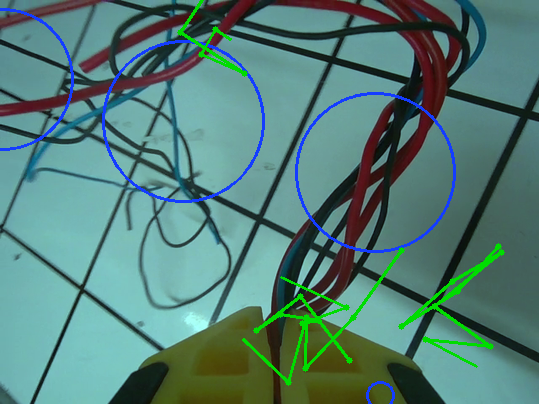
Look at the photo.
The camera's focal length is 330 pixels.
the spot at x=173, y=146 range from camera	21.8cm
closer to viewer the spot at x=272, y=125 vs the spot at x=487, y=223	the spot at x=487, y=223
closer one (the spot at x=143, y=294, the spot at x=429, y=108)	the spot at x=429, y=108
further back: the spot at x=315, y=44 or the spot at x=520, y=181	the spot at x=315, y=44
